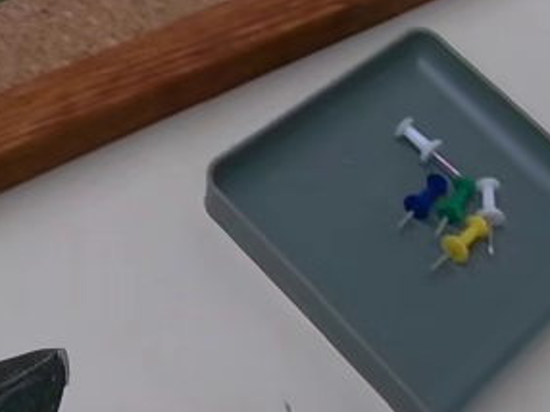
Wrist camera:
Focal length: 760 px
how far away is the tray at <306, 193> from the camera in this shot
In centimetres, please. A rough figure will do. 21 cm from the camera.
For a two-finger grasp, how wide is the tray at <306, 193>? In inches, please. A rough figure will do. About 4 in across.
